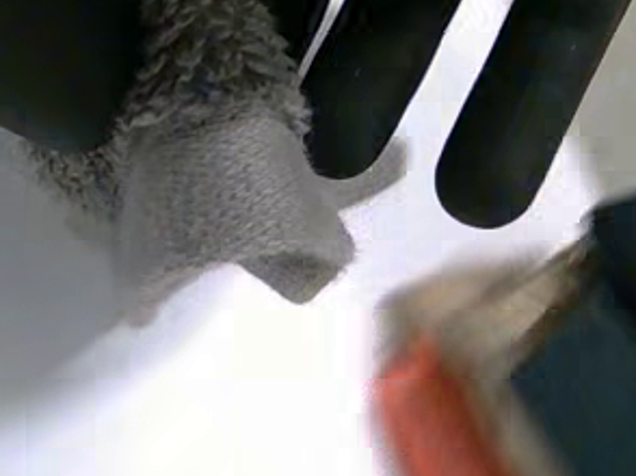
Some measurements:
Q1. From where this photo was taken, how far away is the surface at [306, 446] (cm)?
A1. 30.7 centimeters

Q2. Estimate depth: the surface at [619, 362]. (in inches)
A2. 11.0 inches

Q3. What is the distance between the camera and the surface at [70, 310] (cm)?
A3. 24.0 centimeters

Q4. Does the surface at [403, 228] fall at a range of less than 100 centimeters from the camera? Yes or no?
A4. yes

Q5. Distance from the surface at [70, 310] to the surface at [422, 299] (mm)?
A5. 154 millimeters

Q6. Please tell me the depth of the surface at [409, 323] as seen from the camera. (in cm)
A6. 39.0 centimeters

